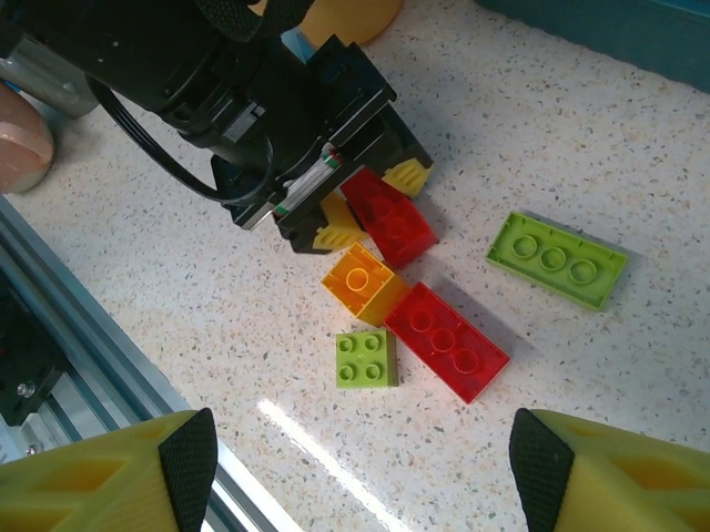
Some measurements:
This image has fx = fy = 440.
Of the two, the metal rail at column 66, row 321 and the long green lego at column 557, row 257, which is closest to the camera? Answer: The long green lego.
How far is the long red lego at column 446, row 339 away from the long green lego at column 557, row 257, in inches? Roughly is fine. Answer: About 3 inches.
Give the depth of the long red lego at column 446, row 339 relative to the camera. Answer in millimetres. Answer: About 231 millimetres.
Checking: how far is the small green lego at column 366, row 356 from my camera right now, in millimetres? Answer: About 248 millimetres.
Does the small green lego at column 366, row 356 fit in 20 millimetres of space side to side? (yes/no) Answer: No.
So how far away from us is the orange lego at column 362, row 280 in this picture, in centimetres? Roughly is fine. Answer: About 24 centimetres.
